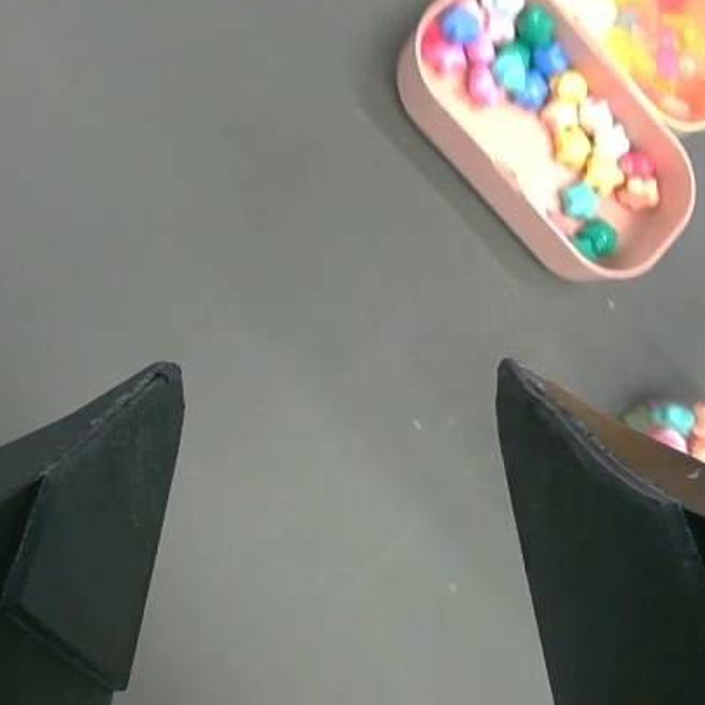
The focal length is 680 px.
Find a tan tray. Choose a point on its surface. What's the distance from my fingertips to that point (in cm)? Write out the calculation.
Where the fingertips would meet: pixel (337, 379), depth ≈ 14.9 cm
Tan tray: pixel (494, 165), depth ≈ 36.8 cm
Forward = object depth - fingertip depth = 36.8 - 14.9 = 21.9 cm
Right of the fingertips ≈ 8.7 cm
Down from the fingertips ≈ -8.8 cm
Distance = sqrt(forward^2 + right^2 + down^2) = sqrt(21.9^2 + 8.7^2 + (-8.8)^2) = 25.2 cm
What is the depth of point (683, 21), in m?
0.436
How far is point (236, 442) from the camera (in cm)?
35.8
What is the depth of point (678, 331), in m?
0.432
